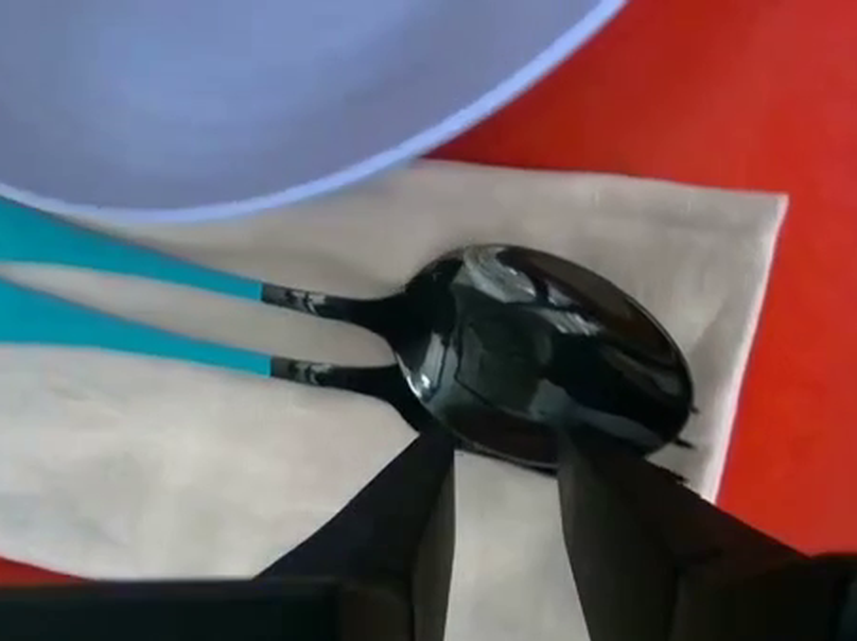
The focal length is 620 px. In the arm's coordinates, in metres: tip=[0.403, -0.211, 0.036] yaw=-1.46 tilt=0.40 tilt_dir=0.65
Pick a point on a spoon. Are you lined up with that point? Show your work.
Spoon: at (540, 360)
Where the gripper would land: (510, 434)
Offset right in the image: about 0.006 m
Offset up in the image: about 0.014 m
Image right, in the arm's axes = (cos(yaw), sin(yaw)) = (cos(-1.46), sin(-1.46)) = (0.111, -0.994)
Image up, in the arm's axes = (-sin(yaw), cos(yaw)) = (0.994, 0.111)
Move = offset right * image right + offset up * image up = 0.006 * (0.111, -0.994) + 0.014 * (0.994, 0.111) = (0.015, -0.004) m
New position = tip + move = (0.403, -0.211) + (0.015, -0.004) = (0.418, -0.215) m
Length of the move = sqrt(0.015^2 + (-0.004)^2) = 0.016 m
Lined up (within 0.02 m)? 0.016 < 0.02, so yes
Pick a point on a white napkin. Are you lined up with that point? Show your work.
White napkin: at (82, 462)
Where the gripper would land: (510, 434)
Offset right in the image: about -0.115 m
Offset up in the image: about -0.014 m
Image right, in the arm's axes = (cos(yaw), sin(yaw)) = (cos(-1.46), sin(-1.46)) = (0.111, -0.994)
Image up, in the arm's axes = (-sin(yaw), cos(yaw)) = (0.994, 0.111)
Move = offset right * image right + offset up * image up = -0.115 * (0.111, -0.994) + (-0.014) * (0.994, 0.111) = (-0.027, 0.113) m
New position = tip + move = (0.403, -0.211) + (-0.027, 0.113) = (0.376, -0.098) m
Length of the move = sqrt((-0.027)^2 + 0.113^2) = 0.116 m
Lined up (within 0.02 m)? 0.116 >= 0.02, so no
